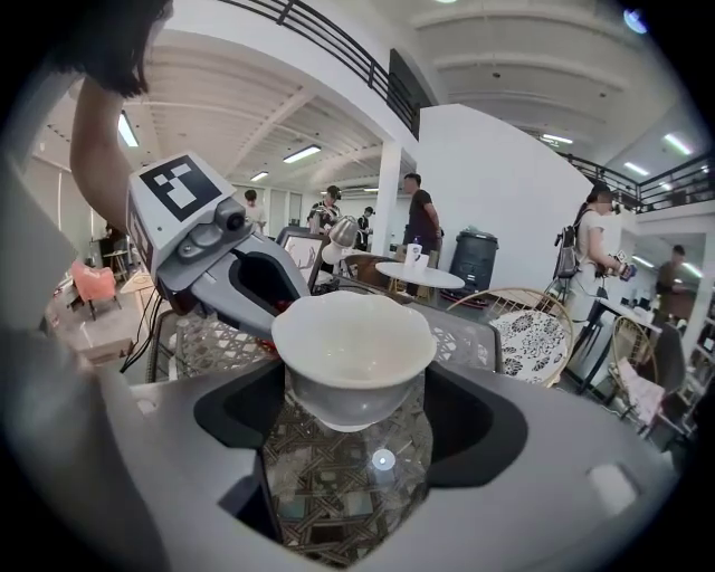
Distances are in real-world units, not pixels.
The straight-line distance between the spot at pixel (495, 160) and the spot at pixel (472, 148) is 0.46m.
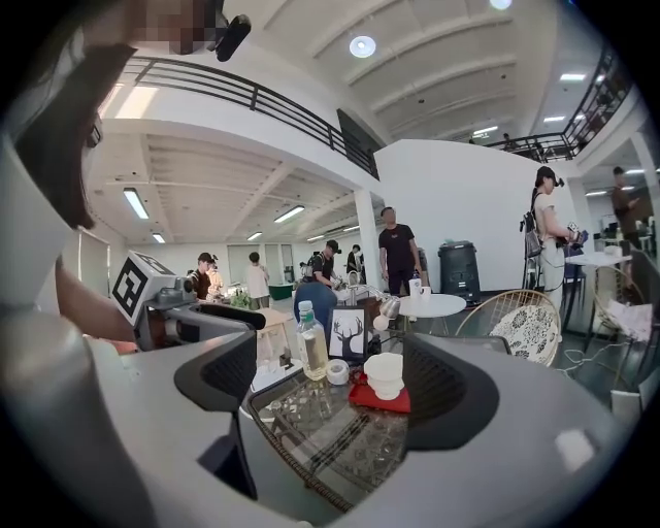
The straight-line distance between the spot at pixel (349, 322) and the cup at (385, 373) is 0.27m.
